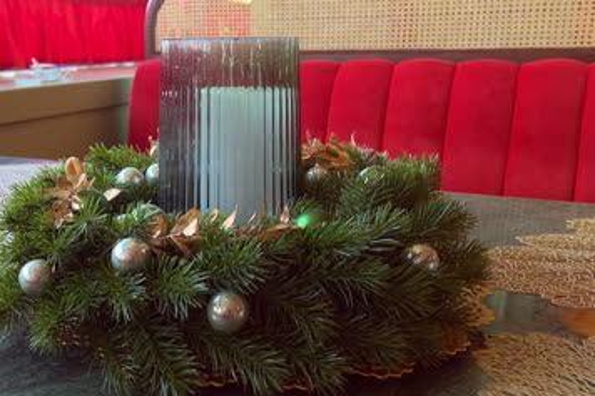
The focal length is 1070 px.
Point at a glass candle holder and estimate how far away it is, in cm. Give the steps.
Location: (229, 124)
Edges: (226, 211), (233, 39)
Size in the image = √((233 - 226)² + (211 - 39)²) = 172 px
True size ≈ 14.3 cm
Distance from the camera = focal length · true size / size in the image = 1070 · 14.3 / 172 = 89.0 cm
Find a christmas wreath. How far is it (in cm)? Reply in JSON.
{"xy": [236, 276], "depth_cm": 79.5}
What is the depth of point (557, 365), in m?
0.85
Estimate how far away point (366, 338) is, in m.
0.82
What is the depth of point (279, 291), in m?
0.81
